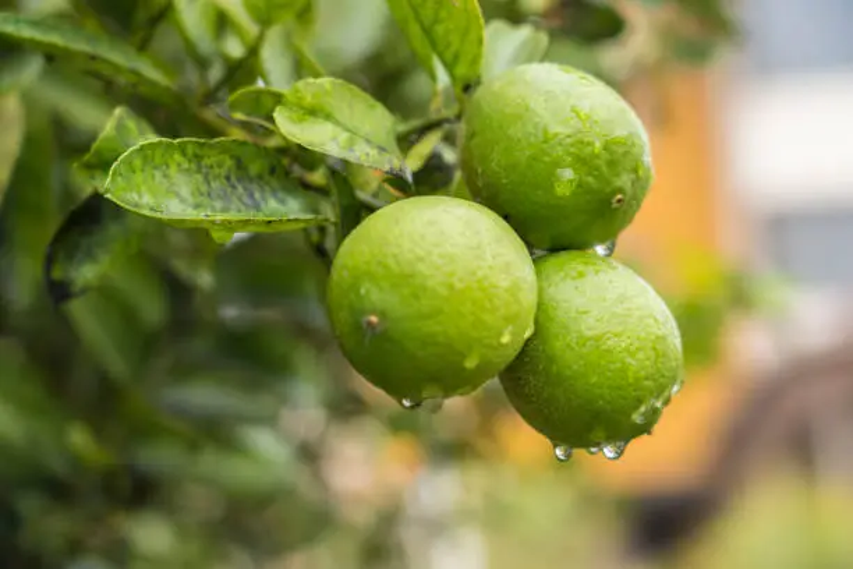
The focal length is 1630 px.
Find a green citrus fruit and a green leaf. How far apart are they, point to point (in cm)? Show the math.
Green citrus fruit: at (431, 297), depth ≈ 37.0 cm
Green leaf: at (211, 186), depth ≈ 39.3 cm
Offset across the image ≈ 5.9 cm
Depth offset = 39.3 - 37.0 = 2.3 cm
Distance = √(offset across the image² + depth offset²) = √(5.9² + 2.3²) = 6.3 cm
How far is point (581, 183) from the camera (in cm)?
40.0
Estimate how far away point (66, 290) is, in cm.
43.6
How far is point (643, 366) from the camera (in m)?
0.395
